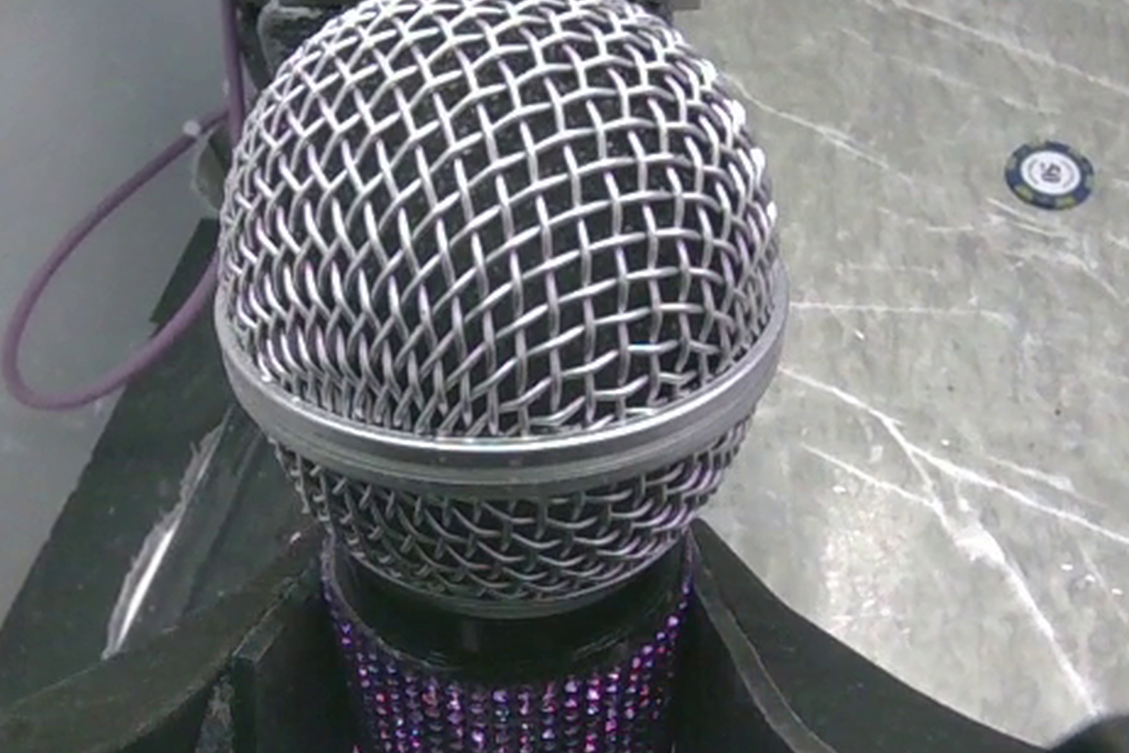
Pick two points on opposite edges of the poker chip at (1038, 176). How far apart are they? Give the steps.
Physical size ≈ 3.9 cm
Opposite edges: (1008, 176), (1093, 176)
Apparent size = 1093 − 1008 = 85 px
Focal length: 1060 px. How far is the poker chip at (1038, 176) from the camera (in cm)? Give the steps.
Depth = focal length × physical size ÷ apparent size = 1060 × 3.9 ÷ 85 = 48.6 cm
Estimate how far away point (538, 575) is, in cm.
9.0
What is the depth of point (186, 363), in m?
0.498
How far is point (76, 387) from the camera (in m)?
0.499
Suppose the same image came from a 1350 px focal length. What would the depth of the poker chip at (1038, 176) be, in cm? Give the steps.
Depth = focal length × physical size ÷ apparent size = 1350 × 3.9 ÷ 85 = 61.9 cm
